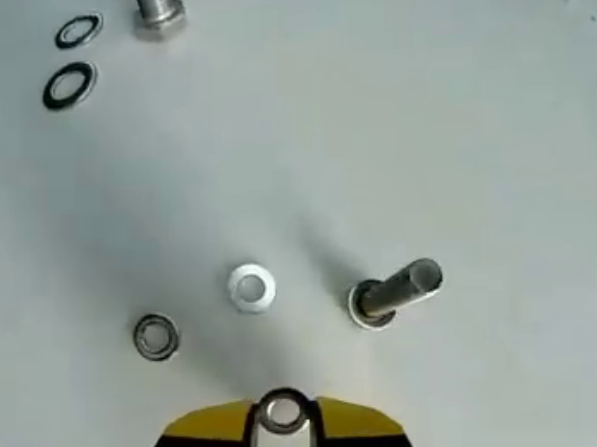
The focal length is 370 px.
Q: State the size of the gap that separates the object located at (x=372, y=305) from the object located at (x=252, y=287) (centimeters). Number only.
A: 2.7
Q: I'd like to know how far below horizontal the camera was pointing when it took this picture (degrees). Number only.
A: 70
